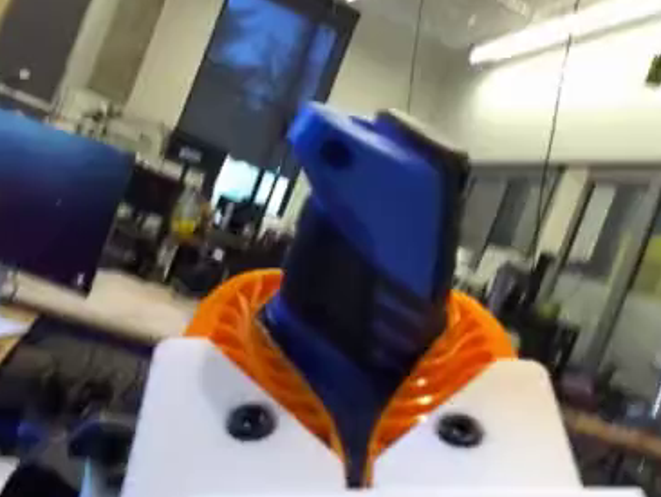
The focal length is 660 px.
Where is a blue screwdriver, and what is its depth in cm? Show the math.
Position in the image: (365, 281)
Edges: (281, 284), (445, 310)
Size in pixels = sqrt((445 - 281)**2 + (310 - 284)**2) = 166 px
Real size ~ 4.0 cm
Depth = focal length * real size / size in pixels = 660 * 4.0 / 166 = 15.9 cm
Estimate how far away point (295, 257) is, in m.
0.16
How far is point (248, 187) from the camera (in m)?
6.92
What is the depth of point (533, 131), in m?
7.01
